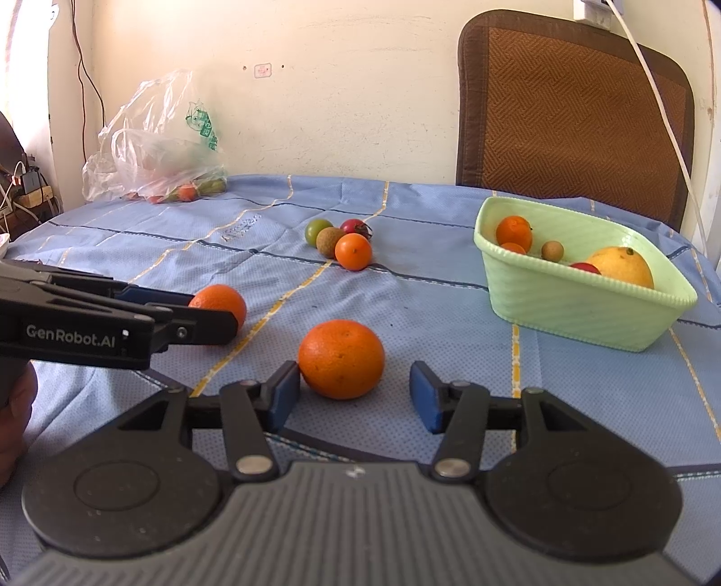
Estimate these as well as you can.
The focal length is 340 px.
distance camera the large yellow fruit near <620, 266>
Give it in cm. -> Looks like 16.6 cm.
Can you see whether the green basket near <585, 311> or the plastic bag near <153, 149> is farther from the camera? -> The plastic bag is further.
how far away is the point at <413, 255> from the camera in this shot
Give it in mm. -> 301 mm.
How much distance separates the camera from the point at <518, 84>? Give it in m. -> Roughly 0.336 m from the viewpoint.
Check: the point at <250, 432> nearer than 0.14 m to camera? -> yes
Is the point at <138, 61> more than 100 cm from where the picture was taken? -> no
